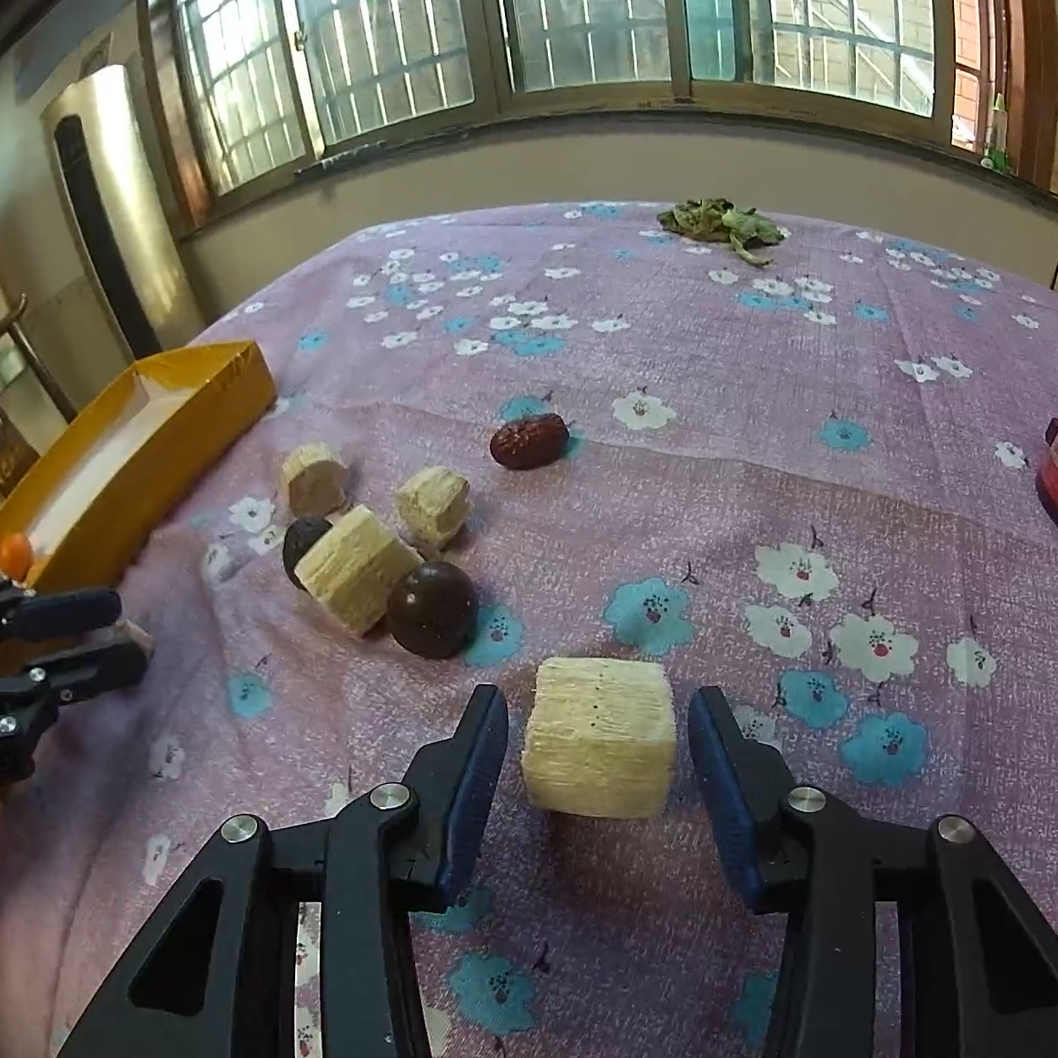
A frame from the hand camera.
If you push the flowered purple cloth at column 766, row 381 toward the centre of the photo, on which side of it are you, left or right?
right
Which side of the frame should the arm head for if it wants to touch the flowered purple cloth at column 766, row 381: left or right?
right
